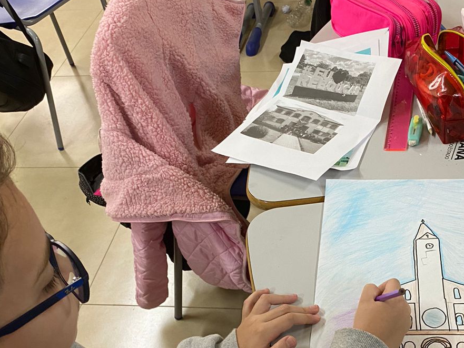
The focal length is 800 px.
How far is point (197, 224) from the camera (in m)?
1.535
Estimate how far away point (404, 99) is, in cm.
137.8
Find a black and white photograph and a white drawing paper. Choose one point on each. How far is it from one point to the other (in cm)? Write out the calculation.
Black and white photograph: at (292, 128), depth ≈ 133.2 cm
White drawing paper: at (454, 310), depth ≈ 105.2 cm
Offset in the image plane ≈ 35.9 cm
Depth offset = 133.2 − 105.2 = 28.0 cm
Total distance = √(offset in the image plane² + depth offset²) = √(35.9² + 28.0²) = 45.5 cm
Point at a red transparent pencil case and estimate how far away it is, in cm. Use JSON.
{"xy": [449, 88], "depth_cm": 125.4}
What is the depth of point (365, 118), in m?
1.336
